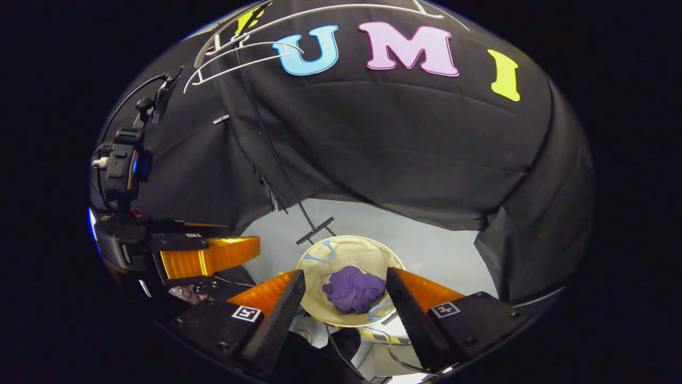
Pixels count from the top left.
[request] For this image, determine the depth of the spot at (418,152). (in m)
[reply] 0.677m
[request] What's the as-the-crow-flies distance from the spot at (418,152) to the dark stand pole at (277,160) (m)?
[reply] 0.622m
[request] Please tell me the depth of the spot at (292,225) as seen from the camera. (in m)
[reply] 1.255m
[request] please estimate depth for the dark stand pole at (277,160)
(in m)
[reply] 0.696m
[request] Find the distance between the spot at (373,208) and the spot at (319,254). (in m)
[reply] 0.664m
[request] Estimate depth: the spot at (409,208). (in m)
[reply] 1.004m
